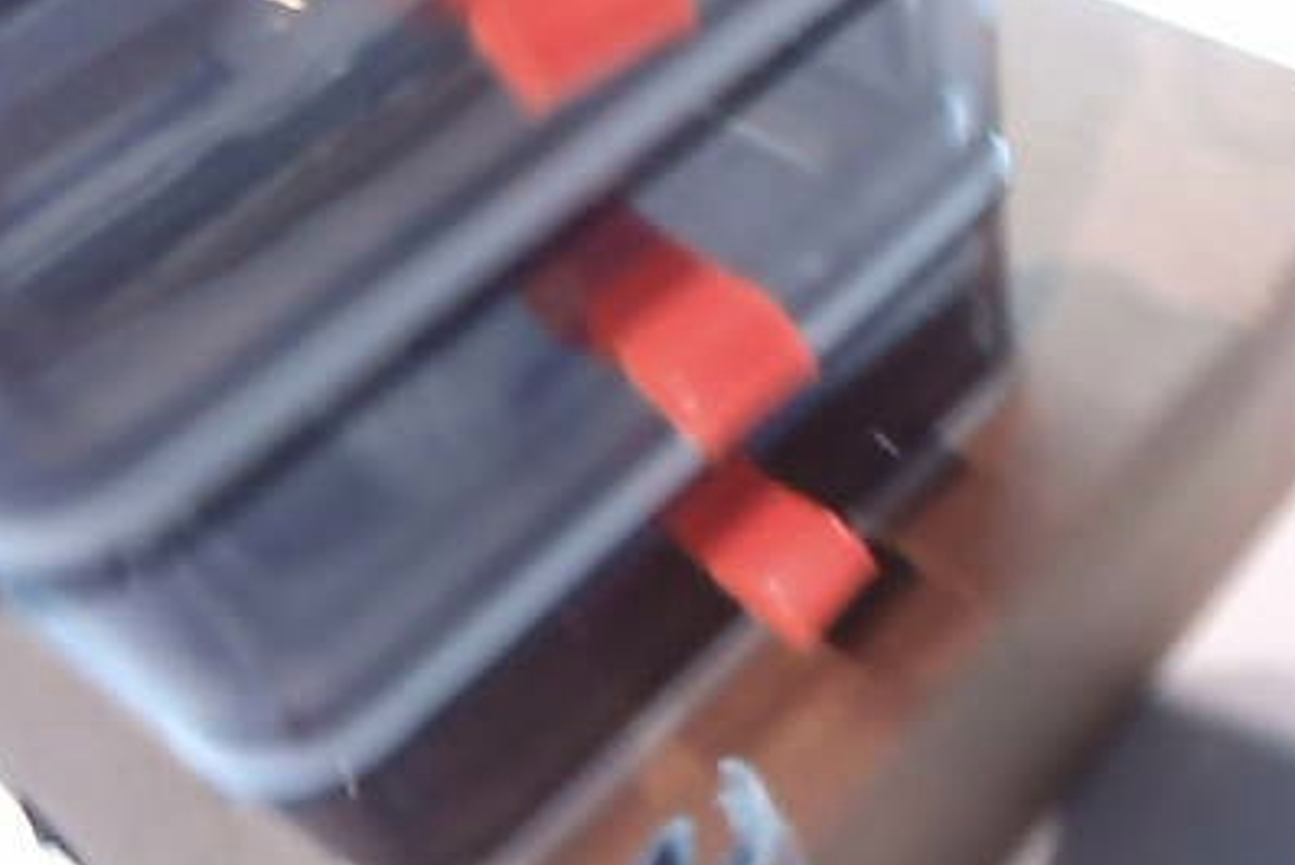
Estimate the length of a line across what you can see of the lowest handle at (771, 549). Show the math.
Physical size: about 1.6 cm
Endpoints: (732, 595), (811, 503)
Apparent size = sqrt((811 - 732)^2 + (595 - 503)^2) = 121 px
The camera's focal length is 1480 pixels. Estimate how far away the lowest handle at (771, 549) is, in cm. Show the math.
Distance = focal length * physical size / apparent size = 1480 * 1.6 / 121 = 19.6 cm
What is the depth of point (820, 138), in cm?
17.1
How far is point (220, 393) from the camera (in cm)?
12.3
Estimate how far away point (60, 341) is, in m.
0.12
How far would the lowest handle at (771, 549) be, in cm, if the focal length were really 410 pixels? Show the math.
Distance = focal length * physical size / apparent size = 410 * 1.6 / 121 = 5.4 cm
